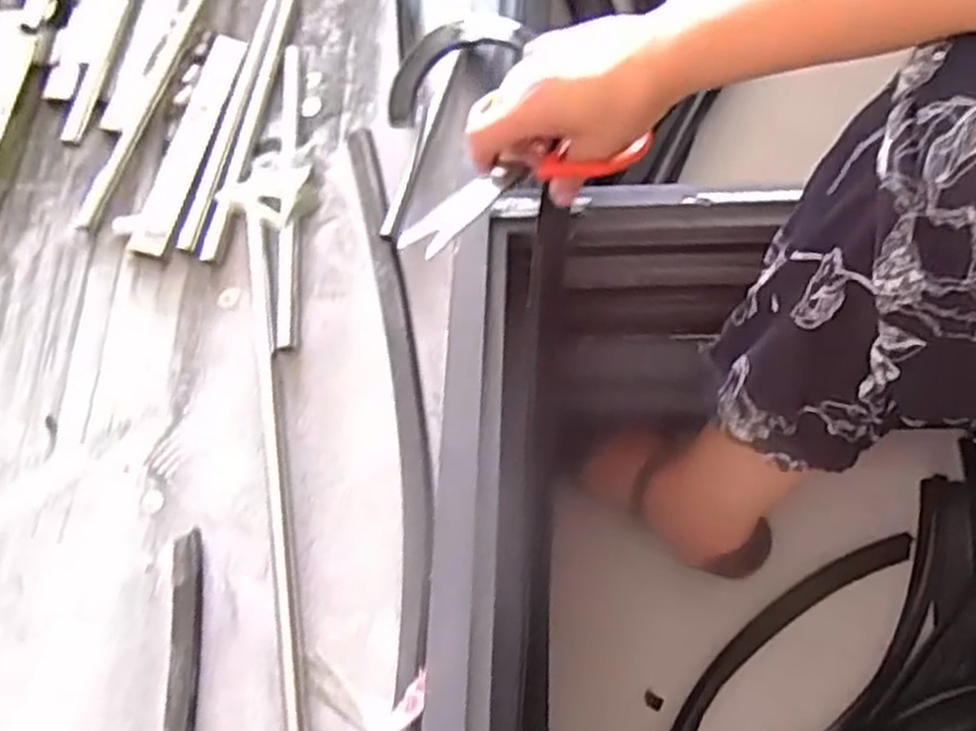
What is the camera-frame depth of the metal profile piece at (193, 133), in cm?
98.4
